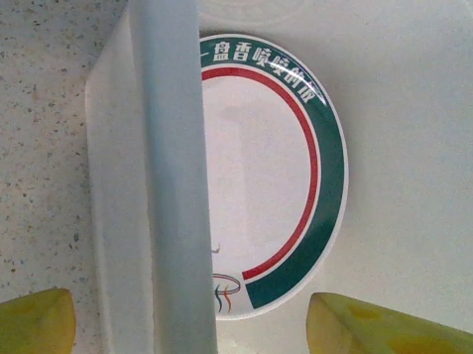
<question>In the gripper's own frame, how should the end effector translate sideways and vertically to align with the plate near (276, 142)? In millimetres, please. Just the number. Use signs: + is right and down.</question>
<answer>(+58, +29)</answer>
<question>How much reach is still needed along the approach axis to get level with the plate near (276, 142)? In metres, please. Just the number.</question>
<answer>0.176</answer>
